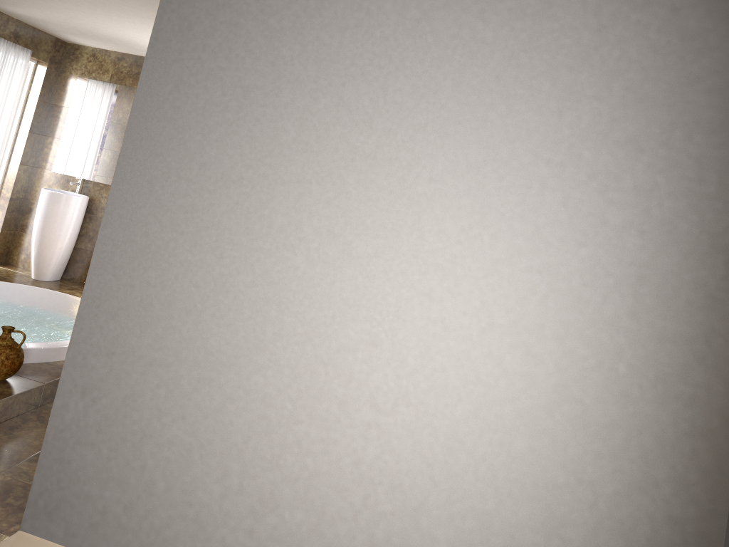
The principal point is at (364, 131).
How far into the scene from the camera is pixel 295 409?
2172 mm

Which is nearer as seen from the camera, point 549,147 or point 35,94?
point 549,147

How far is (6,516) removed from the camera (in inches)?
91.8

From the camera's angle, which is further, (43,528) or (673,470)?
(43,528)

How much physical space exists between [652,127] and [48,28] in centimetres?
604

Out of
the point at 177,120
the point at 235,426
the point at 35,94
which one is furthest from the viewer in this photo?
the point at 35,94

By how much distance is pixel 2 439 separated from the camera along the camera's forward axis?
2898 mm

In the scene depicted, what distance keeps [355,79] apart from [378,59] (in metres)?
0.11

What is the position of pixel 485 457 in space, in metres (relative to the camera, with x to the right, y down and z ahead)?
(0.40, 1.08, 2.05)

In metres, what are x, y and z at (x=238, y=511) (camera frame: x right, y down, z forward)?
(-0.44, 1.33, 2.15)

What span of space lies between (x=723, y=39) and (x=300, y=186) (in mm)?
1579

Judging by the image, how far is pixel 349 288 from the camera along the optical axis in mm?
2206

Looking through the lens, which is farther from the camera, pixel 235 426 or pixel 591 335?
pixel 235 426

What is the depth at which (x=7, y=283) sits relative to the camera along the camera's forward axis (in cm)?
498

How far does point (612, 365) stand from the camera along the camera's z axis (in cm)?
203

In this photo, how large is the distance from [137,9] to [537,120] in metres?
3.50

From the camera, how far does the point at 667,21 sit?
2.17 m

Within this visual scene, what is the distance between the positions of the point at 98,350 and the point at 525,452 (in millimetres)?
1582

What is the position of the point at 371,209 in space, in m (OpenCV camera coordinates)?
(0.02, 0.28, 2.24)

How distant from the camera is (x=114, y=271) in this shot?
2.36 meters

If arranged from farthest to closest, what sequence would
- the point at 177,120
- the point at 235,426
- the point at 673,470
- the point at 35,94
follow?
the point at 35,94 → the point at 177,120 → the point at 235,426 → the point at 673,470

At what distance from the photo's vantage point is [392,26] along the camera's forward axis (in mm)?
2329

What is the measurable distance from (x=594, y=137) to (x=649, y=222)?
334mm
